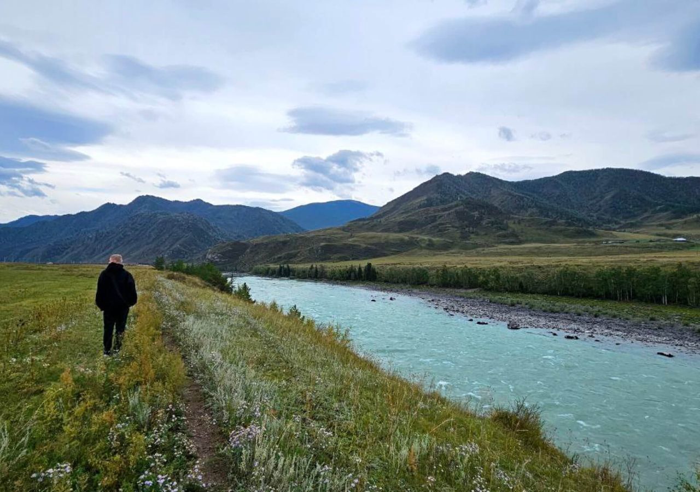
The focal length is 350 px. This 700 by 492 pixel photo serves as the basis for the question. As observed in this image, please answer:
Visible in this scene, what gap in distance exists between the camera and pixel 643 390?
71.4ft

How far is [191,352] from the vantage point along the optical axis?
1200cm

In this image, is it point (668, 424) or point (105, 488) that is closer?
point (105, 488)

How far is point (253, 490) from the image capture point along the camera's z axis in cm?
534

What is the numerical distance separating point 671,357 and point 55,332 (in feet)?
138

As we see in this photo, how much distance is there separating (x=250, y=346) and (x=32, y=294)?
61.8 feet

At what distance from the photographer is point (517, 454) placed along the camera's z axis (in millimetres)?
9570

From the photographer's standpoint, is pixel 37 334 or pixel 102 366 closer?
pixel 102 366

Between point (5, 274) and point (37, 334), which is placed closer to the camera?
point (37, 334)

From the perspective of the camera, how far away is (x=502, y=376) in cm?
2303

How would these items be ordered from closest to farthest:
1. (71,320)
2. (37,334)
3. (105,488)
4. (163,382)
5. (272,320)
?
(105,488) → (163,382) → (37,334) → (71,320) → (272,320)

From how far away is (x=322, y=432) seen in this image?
7555mm

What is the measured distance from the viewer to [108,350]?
10.8m

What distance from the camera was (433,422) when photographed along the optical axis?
10.4m

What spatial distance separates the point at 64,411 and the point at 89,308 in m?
14.7

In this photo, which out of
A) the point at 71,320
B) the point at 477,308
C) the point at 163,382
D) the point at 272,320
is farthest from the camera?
the point at 477,308

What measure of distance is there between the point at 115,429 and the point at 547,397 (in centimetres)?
2097

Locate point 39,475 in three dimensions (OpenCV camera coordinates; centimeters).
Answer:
(-427, 316, 488)

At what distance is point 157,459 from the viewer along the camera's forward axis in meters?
5.66

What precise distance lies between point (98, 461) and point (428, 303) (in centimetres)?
6662

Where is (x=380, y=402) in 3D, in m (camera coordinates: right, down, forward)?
(0.95, 4.79, 10.85)

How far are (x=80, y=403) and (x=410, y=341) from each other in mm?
29224

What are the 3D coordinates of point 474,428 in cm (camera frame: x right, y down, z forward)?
(376, 551, 1071)
